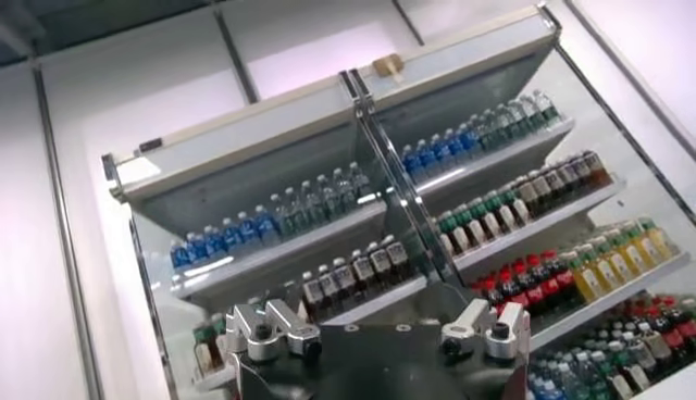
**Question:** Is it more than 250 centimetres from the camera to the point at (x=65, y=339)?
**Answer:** No.

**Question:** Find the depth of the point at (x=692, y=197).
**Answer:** Its depth is about 207 centimetres.

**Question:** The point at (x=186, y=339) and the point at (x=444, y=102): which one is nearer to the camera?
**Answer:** The point at (x=186, y=339), by the look of it.

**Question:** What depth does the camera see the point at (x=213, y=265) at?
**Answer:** Depth: 141 centimetres.

